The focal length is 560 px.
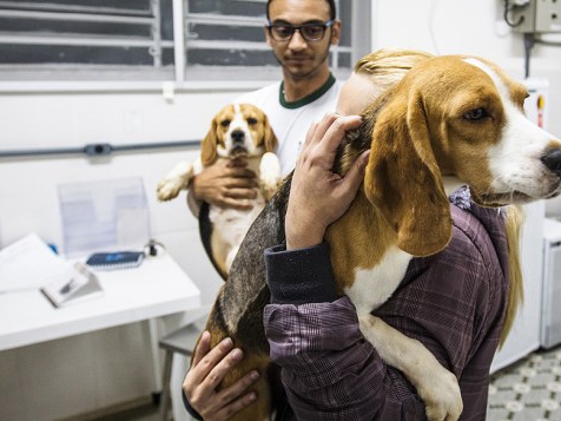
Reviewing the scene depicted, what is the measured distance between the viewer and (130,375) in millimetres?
3046

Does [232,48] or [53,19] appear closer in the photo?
[53,19]

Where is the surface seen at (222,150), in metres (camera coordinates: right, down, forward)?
(-0.21, -0.22, 2.05)

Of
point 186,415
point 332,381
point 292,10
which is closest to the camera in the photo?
point 332,381

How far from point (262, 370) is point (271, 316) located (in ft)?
0.94

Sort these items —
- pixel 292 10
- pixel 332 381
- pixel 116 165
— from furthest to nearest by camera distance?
pixel 116 165 > pixel 292 10 > pixel 332 381

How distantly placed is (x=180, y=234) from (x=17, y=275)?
0.90 metres

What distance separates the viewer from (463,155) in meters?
0.78

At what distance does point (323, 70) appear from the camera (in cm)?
197

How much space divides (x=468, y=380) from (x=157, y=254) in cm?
196

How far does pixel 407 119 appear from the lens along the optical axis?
2.50ft

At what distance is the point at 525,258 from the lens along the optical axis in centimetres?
330

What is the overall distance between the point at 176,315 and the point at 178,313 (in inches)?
6.9

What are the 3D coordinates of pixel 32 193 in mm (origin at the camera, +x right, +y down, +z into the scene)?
(-1209, -81, 2705)

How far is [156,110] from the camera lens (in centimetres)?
294

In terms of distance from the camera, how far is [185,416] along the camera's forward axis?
2.46 m

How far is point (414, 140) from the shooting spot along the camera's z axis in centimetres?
75

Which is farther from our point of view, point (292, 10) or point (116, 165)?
point (116, 165)

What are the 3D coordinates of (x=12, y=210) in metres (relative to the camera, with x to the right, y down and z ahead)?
(-1.29, 0.00, 2.67)

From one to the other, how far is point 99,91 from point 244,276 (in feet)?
6.58

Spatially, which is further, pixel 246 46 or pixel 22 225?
pixel 246 46

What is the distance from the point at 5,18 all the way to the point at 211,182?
1502 mm

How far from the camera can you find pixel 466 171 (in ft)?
2.58
